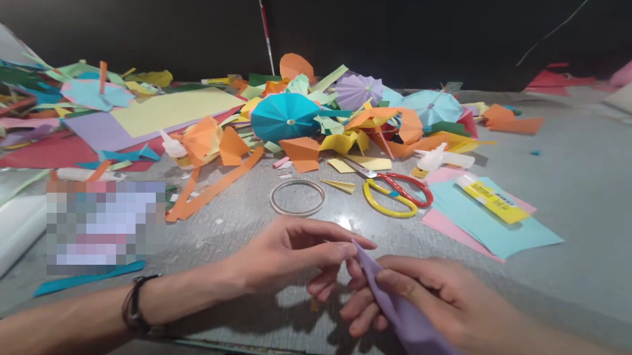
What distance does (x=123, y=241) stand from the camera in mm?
313

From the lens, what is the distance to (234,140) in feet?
1.269

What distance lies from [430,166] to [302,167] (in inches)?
8.37

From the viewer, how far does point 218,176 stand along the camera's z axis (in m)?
0.382

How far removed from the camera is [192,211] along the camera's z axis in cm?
32.6

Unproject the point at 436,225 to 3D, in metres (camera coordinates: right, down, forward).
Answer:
(0.171, 0.090, 0.320)

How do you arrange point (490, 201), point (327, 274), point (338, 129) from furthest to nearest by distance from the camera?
point (338, 129) → point (490, 201) → point (327, 274)

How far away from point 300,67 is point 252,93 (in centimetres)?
19.1

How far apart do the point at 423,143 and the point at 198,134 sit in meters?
0.411

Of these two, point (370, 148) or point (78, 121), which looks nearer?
point (370, 148)

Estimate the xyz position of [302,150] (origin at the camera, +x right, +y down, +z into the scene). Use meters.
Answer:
(-0.026, -0.067, 0.404)

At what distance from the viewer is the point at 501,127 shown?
524 millimetres

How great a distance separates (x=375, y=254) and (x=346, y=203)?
0.326ft

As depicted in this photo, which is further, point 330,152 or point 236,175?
point 330,152

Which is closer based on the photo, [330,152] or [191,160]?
[191,160]

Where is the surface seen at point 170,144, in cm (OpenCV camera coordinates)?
(-23.5, -7.1, 34.4)

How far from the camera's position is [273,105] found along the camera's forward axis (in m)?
0.388

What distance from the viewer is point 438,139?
42.8 centimetres

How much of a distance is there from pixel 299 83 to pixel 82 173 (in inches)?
17.98

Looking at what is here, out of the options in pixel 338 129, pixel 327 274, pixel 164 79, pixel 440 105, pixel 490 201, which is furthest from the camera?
pixel 164 79

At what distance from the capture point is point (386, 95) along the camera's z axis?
1.849ft

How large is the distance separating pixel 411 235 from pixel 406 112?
28.4 cm

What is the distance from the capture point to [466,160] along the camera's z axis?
0.401 meters
